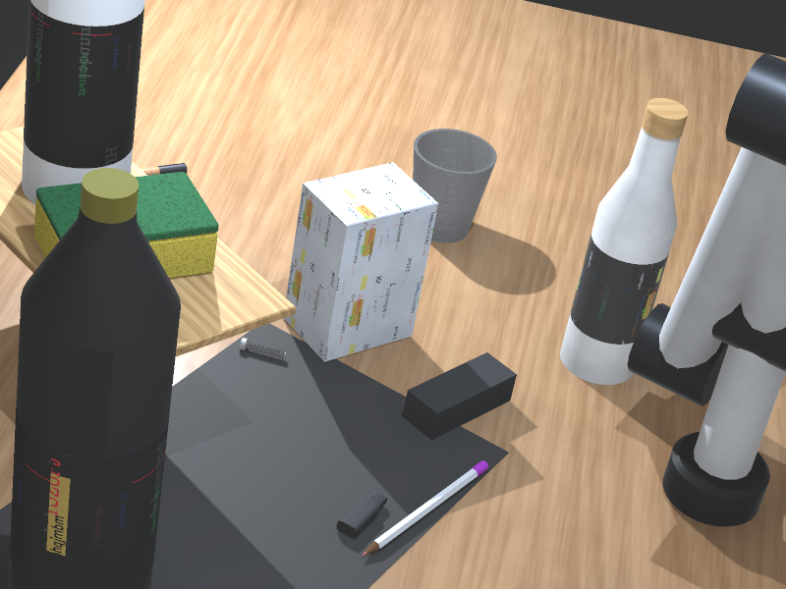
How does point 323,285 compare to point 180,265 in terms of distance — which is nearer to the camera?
point 180,265

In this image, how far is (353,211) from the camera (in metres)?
1.314

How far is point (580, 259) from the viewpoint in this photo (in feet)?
5.057

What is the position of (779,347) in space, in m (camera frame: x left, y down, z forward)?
(-0.255, 0.035, 1.194)

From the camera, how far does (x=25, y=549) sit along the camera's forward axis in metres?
1.072

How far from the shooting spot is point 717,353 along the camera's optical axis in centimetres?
127.5

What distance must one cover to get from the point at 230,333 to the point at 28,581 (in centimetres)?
21.2

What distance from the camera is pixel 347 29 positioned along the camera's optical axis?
1.816 meters

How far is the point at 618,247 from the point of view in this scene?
133.3 centimetres

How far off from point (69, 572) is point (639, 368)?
17.76 inches

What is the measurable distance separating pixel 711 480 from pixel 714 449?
0.023 metres

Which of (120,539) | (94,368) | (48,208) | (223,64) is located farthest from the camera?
(223,64)

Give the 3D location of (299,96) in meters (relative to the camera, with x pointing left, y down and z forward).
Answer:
(0.088, -0.185, 1.693)

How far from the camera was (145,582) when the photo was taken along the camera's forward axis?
3.642 ft

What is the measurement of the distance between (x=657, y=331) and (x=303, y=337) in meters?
0.276

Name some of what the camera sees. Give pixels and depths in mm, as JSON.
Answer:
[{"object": "bottle", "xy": [92, 401], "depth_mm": 990}, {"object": "bolt", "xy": [261, 348], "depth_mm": 1363}]

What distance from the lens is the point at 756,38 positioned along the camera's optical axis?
3.868 meters

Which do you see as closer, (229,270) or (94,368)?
(94,368)
